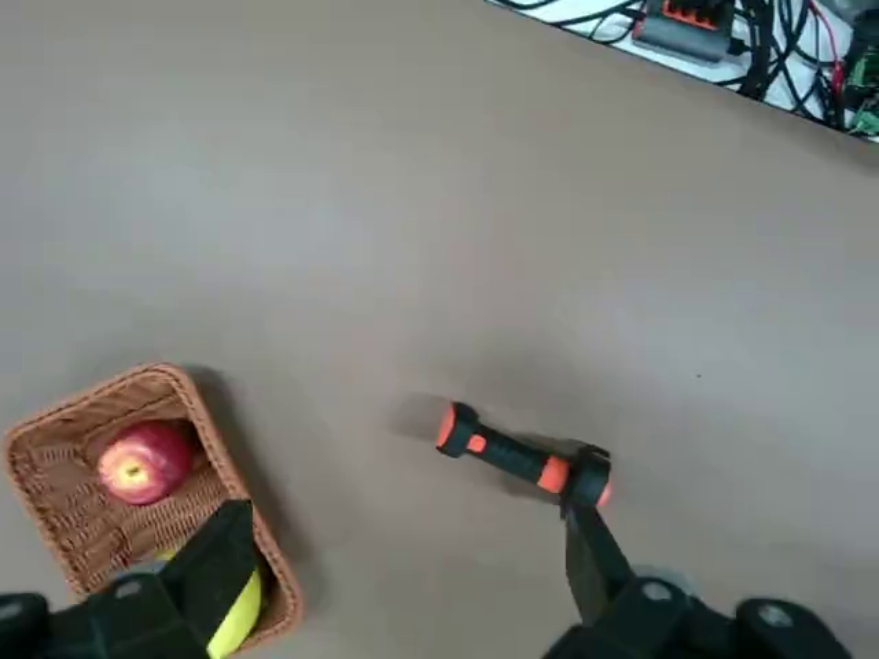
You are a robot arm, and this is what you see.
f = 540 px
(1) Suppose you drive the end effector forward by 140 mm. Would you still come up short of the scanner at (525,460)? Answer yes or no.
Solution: yes
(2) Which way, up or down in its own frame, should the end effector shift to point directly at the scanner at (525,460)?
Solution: down
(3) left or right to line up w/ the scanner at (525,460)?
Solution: right
